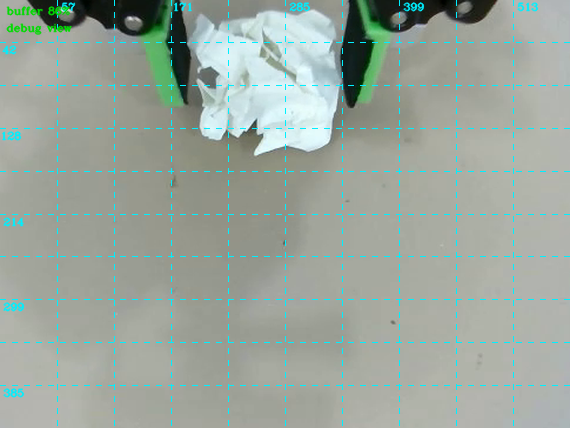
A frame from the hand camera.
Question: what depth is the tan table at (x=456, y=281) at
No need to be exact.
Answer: Maybe 6 inches.

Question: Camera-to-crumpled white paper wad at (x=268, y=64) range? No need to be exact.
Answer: It's about 5 inches away.

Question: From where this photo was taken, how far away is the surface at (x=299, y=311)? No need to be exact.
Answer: It's roughly 5 inches from the lens.

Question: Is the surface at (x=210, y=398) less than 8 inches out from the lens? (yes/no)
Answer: Yes.

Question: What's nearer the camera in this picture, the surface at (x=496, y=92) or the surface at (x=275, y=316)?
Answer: The surface at (x=275, y=316) is closest.

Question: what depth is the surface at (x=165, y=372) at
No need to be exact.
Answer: About 5 inches.

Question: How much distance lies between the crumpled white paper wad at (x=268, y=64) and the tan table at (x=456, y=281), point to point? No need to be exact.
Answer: I'd say 4 inches.

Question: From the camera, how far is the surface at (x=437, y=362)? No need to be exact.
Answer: I'd say 5 inches.

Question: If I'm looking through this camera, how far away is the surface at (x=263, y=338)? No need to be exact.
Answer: That's 5 inches.

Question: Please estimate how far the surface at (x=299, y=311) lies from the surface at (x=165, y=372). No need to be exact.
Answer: They're about 2 inches apart.

